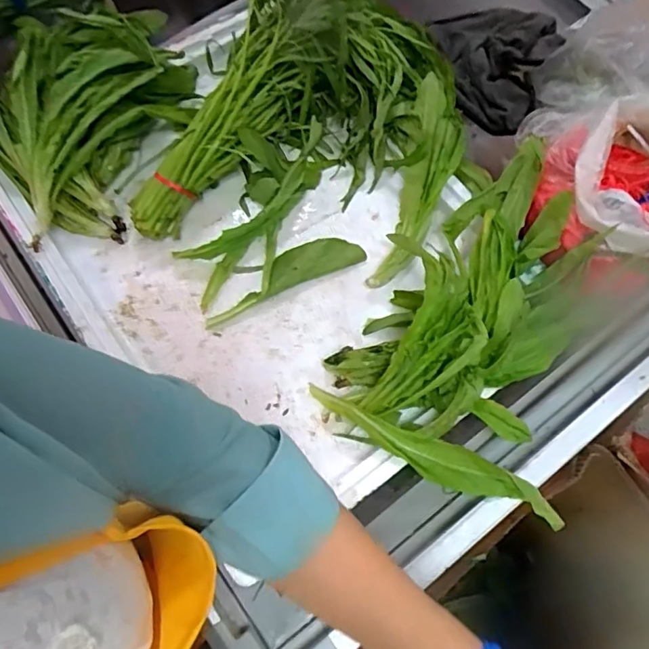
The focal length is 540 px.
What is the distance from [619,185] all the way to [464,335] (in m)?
0.237

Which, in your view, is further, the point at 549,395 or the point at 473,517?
the point at 549,395

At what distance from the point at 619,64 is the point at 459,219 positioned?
0.844ft

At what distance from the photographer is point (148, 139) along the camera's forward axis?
67.9 centimetres

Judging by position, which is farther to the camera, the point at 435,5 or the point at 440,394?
the point at 435,5

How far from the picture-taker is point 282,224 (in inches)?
25.70

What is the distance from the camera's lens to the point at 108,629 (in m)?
0.256

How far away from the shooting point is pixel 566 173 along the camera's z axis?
1.896 ft

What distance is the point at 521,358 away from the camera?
54.9 cm

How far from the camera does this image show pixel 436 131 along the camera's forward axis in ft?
2.150

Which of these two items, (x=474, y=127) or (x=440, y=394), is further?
(x=474, y=127)

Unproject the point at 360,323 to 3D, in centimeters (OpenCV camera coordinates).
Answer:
(4.0, -0.1, 60.7)

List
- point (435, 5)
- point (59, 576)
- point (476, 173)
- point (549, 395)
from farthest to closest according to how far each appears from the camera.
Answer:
point (435, 5)
point (476, 173)
point (549, 395)
point (59, 576)

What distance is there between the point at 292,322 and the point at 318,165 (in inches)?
8.37

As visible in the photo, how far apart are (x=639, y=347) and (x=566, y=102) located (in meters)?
0.312

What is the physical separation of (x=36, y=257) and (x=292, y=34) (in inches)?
15.10

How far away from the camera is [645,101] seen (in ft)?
1.843

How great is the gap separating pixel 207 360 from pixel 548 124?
0.485m

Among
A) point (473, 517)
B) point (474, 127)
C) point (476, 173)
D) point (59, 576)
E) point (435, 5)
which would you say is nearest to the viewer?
point (59, 576)

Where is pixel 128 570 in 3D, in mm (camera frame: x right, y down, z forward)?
(-103, 129, 286)

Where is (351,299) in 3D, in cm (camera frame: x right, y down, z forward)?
(3.0, -2.9, 61.8)

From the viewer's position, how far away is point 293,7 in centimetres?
67.1

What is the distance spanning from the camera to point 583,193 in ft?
1.780
